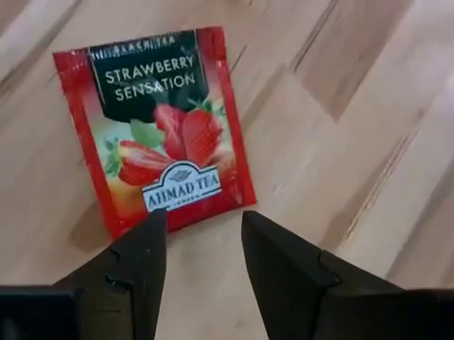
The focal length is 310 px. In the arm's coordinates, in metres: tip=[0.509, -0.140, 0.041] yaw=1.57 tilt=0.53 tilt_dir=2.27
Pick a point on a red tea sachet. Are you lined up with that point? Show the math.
Red tea sachet: at (148, 90)
Going straight down, the gripper lands at: (192, 219)
Offset right in the picture ≈ -0.018 m
Offset up in the picture ≈ 0.050 m
Picture right, in the arm's axes = (cos(yaw), sin(yaw)) = (cos(1.57), sin(1.57)) = (0.001, 1.000)
Picture up, in the arm's axes = (-sin(yaw), cos(yaw)) = (-1.000, 0.001)
Move = offset right · picture right + offset up · picture up = -0.018 · (0.001, 1.000) + 0.050 · (-1.000, 0.001) = (-0.050, -0.018) m
Goal = tip + move = (0.509, -0.140) + (-0.050, -0.018) = (0.459, -0.158) m
Distance to move = √((-0.050)² + (-0.018)²) = 0.053 m
Lined up (within 0.02 m)? 0.053 ≥ 0.02, so no
